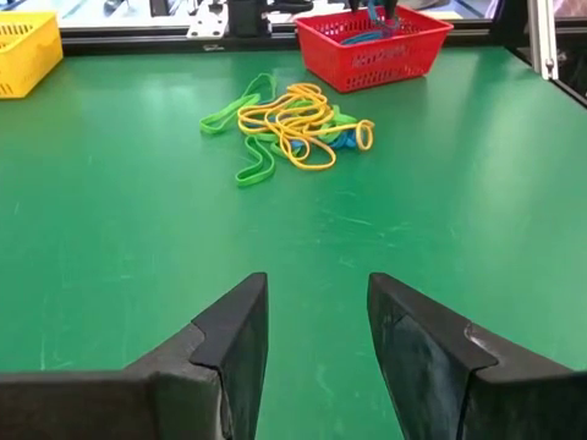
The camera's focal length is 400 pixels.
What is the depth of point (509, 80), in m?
0.470
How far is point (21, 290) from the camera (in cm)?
24.4
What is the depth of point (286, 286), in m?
0.244
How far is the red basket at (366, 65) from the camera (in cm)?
45.3
